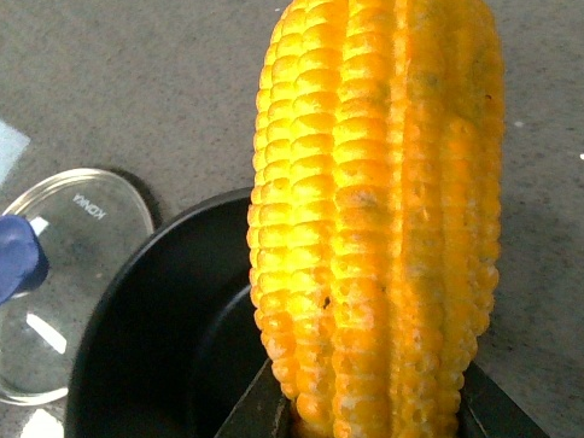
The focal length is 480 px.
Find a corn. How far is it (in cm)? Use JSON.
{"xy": [375, 210], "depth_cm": 7.5}
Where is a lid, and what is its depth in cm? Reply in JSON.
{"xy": [62, 225], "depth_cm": 35.6}
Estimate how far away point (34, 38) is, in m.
0.464
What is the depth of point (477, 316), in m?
0.080
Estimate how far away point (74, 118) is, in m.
0.401
